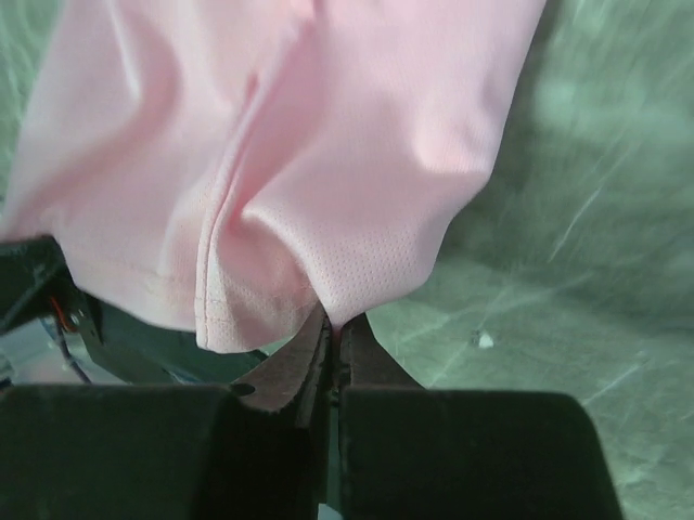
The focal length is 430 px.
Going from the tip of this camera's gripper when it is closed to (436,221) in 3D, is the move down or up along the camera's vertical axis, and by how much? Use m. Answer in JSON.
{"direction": "up", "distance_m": 0.030}

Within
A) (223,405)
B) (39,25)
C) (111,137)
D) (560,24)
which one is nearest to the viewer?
(223,405)

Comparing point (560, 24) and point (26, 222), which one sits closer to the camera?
point (560, 24)

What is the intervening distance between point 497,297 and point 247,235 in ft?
0.337

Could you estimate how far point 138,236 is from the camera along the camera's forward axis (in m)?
0.181

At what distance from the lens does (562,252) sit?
155 mm

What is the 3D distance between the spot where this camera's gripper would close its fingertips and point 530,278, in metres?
0.076

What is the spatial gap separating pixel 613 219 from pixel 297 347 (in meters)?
0.113

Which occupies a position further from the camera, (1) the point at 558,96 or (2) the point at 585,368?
(2) the point at 585,368

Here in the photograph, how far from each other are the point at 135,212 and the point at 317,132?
0.306 feet

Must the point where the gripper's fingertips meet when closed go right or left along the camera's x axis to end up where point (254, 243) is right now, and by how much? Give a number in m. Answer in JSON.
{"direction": "left", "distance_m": 0.029}

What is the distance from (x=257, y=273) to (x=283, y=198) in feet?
0.089

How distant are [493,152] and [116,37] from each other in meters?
0.176

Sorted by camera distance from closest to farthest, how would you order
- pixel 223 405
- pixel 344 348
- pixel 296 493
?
pixel 223 405 → pixel 296 493 → pixel 344 348

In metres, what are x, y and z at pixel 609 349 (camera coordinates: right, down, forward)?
(0.096, 0.035, 0.160)

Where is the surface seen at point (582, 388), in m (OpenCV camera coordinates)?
(0.093, 0.053, 0.173)

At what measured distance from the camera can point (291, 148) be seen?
0.153 metres

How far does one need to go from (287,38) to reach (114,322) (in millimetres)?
325

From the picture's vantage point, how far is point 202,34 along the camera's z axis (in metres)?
0.179

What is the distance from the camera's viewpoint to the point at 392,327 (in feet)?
0.701

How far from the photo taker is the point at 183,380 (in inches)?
13.86

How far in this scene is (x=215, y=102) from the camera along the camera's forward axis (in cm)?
18.7

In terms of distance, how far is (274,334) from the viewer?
14.8 cm

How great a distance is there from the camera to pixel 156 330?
0.346 meters

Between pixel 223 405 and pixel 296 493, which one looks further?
pixel 296 493

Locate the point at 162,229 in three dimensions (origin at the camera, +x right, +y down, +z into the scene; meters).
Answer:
(-0.082, -0.012, 0.180)

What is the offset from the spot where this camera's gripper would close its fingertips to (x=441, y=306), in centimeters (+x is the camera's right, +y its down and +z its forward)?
(4.4, 0.3, 4.3)
